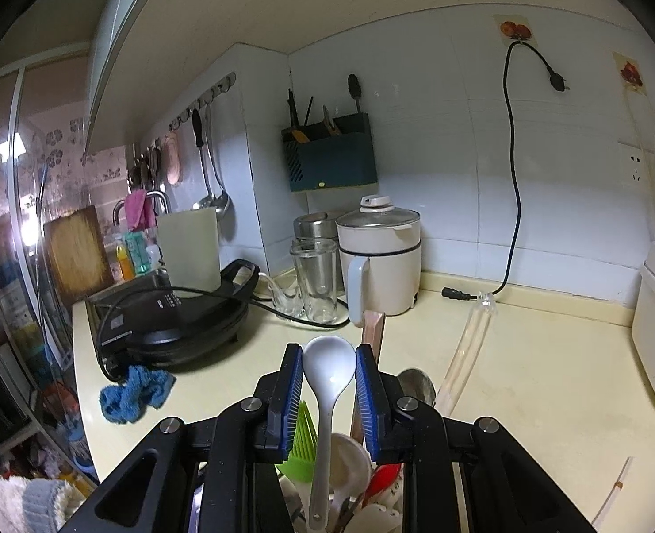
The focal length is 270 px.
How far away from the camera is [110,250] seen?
3.319 ft

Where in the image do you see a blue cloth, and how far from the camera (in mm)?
[133,394], 295 mm

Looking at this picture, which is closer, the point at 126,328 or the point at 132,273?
the point at 126,328

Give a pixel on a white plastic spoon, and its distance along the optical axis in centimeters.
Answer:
(328, 380), 11.7 centimeters

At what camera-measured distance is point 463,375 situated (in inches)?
3.85

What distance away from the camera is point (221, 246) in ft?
2.496

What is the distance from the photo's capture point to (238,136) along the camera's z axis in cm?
57.6

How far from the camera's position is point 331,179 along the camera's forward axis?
1.921 ft

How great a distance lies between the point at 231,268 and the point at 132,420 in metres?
0.389

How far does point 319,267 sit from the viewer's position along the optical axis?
0.576 metres

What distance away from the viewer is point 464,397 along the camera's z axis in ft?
0.961

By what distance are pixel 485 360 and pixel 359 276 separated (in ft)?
0.827

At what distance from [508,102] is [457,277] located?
382 millimetres

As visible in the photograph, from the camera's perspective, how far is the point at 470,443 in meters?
0.059

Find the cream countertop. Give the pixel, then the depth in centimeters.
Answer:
(529, 380), 28.3 centimeters

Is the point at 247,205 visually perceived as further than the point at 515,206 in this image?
Yes

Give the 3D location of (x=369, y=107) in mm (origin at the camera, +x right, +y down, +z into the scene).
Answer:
(96, -364, 543)

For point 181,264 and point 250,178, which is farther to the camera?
point 250,178

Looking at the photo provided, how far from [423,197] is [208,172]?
56.7 centimetres

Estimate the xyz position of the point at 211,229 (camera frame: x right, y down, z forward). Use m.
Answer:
(-0.216, -0.071, 0.478)
